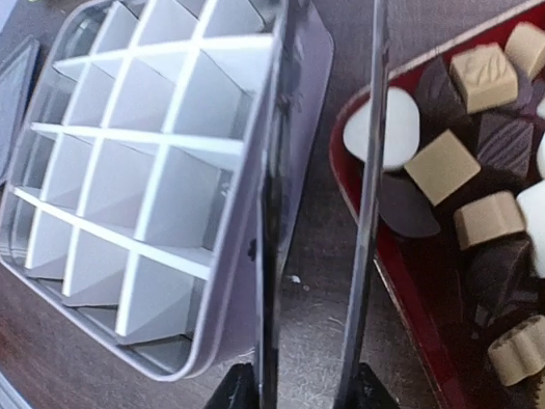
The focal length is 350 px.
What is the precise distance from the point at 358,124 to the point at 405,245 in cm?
5.3

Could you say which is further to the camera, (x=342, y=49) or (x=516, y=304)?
(x=342, y=49)

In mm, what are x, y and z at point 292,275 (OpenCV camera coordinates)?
(9, 33, 161)

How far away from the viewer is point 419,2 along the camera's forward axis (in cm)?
15.7

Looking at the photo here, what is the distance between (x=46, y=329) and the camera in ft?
0.775

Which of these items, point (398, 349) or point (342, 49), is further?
point (342, 49)

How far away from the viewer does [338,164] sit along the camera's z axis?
5.49 inches

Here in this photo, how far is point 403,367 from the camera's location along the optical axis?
13.3cm

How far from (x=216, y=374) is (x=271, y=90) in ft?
0.460

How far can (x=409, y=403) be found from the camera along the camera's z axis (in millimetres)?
128

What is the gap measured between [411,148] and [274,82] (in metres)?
0.058

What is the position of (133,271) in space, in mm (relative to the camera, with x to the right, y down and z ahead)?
(-57, 28, 136)

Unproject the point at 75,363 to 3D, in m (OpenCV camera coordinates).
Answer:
(-0.147, 0.118, 0.216)

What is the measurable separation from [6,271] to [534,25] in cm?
44.4

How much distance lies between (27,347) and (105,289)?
17.3cm

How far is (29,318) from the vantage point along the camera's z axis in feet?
0.818

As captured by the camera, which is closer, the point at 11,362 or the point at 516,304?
the point at 516,304

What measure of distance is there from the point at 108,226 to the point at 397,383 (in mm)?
148

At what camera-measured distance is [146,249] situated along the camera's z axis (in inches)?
5.24

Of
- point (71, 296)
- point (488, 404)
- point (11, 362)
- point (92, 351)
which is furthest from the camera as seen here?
point (11, 362)

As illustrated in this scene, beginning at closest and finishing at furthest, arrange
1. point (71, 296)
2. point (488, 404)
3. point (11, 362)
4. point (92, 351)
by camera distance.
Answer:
point (488, 404) → point (71, 296) → point (92, 351) → point (11, 362)

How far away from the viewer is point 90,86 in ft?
0.611

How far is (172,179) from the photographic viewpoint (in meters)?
0.147
